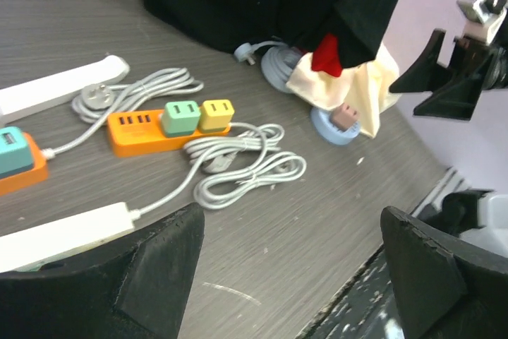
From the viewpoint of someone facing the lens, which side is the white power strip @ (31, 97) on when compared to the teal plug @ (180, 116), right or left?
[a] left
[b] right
b
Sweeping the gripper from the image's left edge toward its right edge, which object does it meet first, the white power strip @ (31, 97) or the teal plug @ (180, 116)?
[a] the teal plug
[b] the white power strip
b
